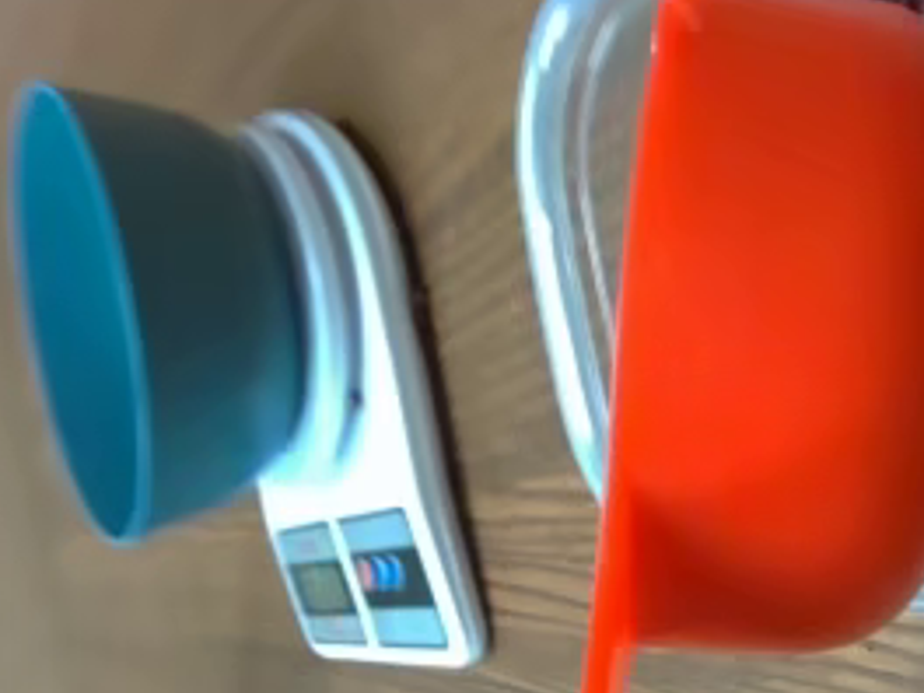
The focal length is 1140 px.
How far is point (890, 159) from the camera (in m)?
0.091
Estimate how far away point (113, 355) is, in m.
0.488
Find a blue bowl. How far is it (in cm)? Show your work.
Position in the image: (152, 236)
Edges: (124, 103), (201, 509)
Size in the image = √((201 - 124)² + (509 - 103)²) = 413 px
Real size ≈ 13.6 cm
Distance = focal length × real size / size in the image = 1140 × 13.6 / 413 = 37.5 cm
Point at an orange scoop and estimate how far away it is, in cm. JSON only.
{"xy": [806, 316], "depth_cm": 9.1}
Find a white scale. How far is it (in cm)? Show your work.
Position in the image: (362, 516)
Edges: (272, 112), (395, 662)
Size in the image = √((395 - 272)² + (662 - 112)²) = 564 px
Real size ≈ 21.4 cm
Distance = focal length × real size / size in the image = 1140 × 21.4 / 564 = 43.3 cm
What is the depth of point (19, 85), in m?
0.889
